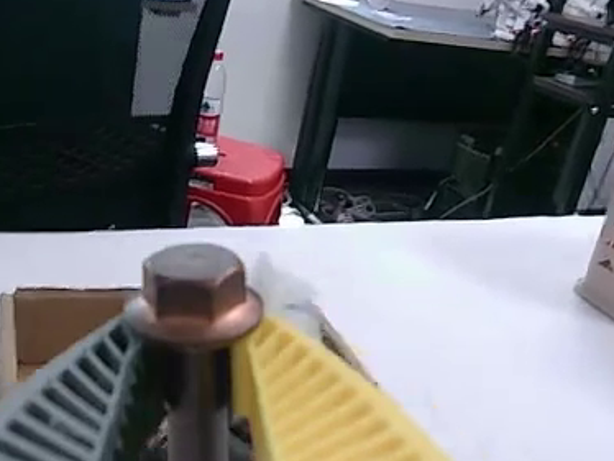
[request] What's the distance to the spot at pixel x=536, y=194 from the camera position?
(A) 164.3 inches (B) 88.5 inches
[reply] (B) 88.5 inches
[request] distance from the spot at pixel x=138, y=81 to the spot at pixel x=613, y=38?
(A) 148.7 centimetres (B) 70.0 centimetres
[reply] (A) 148.7 centimetres
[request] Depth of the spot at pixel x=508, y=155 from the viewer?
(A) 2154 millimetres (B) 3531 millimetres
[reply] (A) 2154 millimetres
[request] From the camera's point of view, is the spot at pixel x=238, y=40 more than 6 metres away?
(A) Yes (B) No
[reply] (B) No
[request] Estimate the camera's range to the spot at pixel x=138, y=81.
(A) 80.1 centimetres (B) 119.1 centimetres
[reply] (A) 80.1 centimetres
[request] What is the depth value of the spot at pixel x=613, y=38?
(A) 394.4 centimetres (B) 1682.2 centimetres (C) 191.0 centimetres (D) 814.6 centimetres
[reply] (C) 191.0 centimetres
